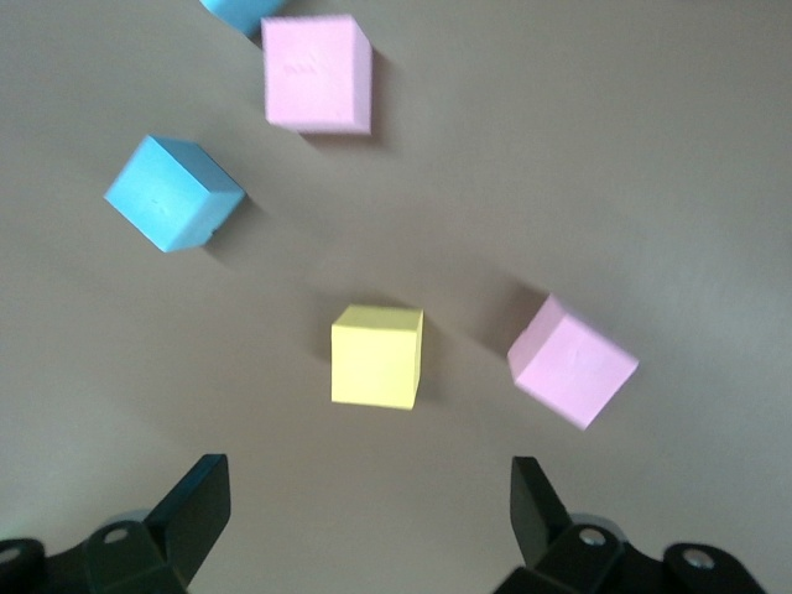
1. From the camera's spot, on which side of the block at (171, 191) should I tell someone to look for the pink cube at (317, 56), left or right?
Right.
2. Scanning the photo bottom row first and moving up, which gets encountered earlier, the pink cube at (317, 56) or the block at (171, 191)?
The block.
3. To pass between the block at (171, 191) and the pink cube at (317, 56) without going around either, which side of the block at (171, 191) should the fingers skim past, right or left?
Right.
